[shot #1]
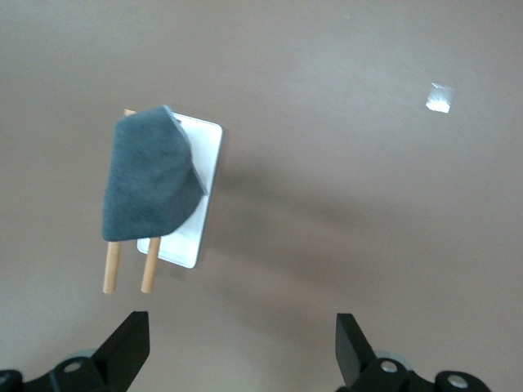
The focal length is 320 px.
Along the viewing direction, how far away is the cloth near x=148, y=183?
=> 370mm
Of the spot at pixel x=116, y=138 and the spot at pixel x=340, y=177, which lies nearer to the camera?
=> the spot at pixel x=116, y=138
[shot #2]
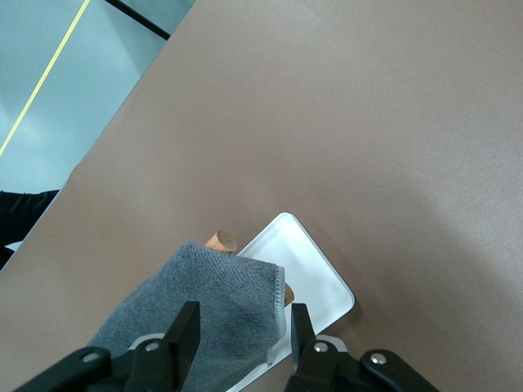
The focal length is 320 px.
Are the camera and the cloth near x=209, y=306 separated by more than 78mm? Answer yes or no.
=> yes
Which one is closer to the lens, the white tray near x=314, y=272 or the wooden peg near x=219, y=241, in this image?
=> the wooden peg
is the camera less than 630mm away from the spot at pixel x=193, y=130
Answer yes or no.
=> yes
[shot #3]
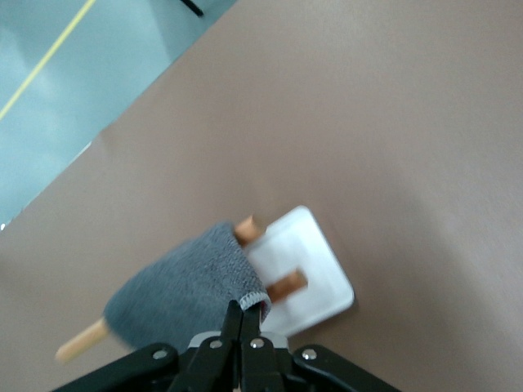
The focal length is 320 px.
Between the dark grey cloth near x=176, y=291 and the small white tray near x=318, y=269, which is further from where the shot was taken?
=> the small white tray
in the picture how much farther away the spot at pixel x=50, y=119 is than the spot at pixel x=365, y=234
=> 1866mm
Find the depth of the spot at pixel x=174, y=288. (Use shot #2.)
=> 178mm
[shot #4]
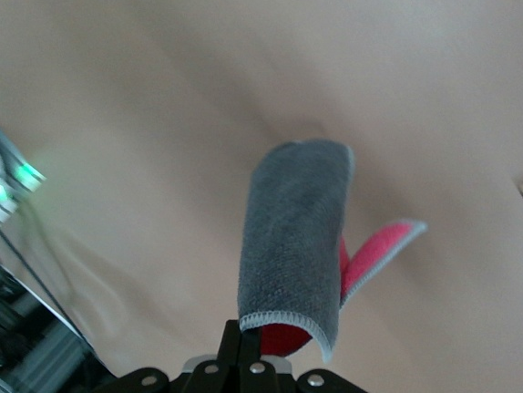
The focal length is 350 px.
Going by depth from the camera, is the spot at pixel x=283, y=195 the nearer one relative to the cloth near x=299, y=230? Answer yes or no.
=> no
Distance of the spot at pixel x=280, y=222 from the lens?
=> 195mm
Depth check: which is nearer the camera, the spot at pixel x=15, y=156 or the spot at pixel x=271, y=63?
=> the spot at pixel x=271, y=63
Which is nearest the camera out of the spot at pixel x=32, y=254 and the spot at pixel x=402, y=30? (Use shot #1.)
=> the spot at pixel x=402, y=30
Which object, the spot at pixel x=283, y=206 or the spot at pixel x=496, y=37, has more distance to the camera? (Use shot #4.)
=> the spot at pixel x=496, y=37
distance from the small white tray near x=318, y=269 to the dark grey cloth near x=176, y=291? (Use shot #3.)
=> 151mm
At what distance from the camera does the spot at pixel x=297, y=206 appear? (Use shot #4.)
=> 209mm
